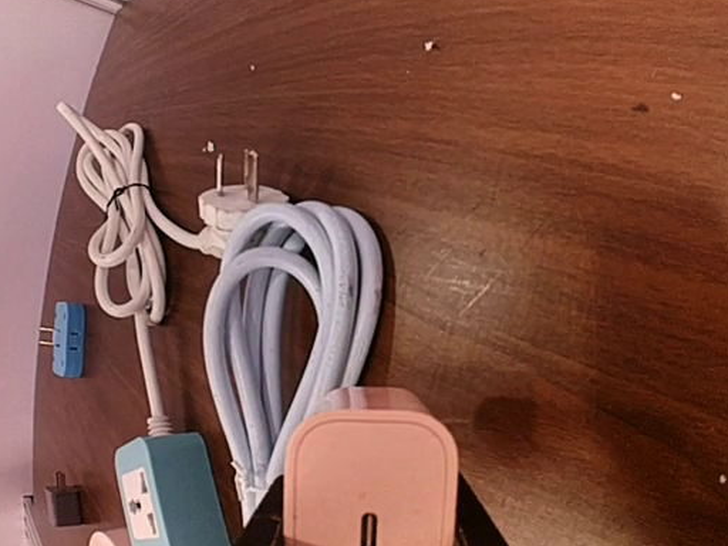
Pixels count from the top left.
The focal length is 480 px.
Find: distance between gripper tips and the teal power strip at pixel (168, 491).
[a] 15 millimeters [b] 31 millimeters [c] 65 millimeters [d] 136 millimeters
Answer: [d] 136 millimeters
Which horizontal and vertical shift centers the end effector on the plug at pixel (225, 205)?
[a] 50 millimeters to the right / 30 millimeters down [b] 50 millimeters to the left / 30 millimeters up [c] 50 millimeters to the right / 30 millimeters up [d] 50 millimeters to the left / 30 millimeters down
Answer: [b] 50 millimeters to the left / 30 millimeters up
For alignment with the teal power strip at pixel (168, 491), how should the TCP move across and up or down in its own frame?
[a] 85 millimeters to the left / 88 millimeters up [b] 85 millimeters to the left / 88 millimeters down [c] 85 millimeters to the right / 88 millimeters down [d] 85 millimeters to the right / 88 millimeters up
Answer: [b] 85 millimeters to the left / 88 millimeters down
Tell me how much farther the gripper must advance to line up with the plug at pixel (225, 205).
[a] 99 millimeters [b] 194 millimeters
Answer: [a] 99 millimeters
